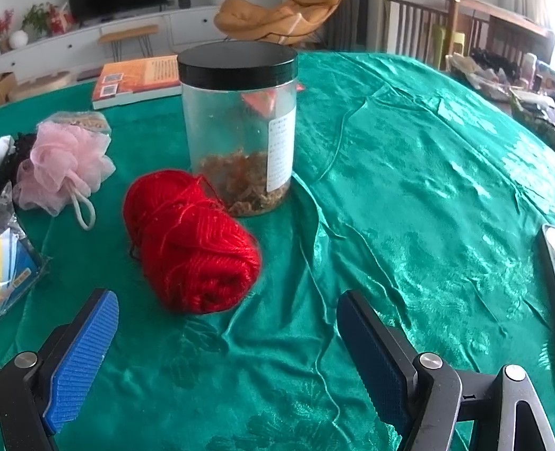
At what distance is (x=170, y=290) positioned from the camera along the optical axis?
149mm

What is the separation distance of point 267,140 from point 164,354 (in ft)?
0.483

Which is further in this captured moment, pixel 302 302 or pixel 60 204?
pixel 60 204

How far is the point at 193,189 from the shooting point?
0.630ft

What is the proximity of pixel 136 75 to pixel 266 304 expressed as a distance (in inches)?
16.79

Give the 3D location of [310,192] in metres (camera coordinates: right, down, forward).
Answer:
(0.025, -0.025, 0.251)

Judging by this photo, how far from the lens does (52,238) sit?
0.720ft

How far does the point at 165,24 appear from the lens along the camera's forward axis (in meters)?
2.209

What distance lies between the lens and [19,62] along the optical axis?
1926 mm

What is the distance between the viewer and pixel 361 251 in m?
0.223

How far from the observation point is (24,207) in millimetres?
222

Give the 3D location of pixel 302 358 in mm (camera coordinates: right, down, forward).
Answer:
(15, 72, 167)

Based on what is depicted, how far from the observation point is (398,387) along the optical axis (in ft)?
0.232

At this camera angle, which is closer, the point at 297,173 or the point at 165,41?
the point at 297,173

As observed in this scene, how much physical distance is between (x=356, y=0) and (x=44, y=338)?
8.897 feet

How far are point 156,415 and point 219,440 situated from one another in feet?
0.112

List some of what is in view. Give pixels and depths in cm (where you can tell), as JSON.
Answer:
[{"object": "green-clothed counter", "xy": [415, 183], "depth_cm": 28.7}, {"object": "clear jar", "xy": [240, 130]}]

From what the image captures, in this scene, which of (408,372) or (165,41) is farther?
(165,41)
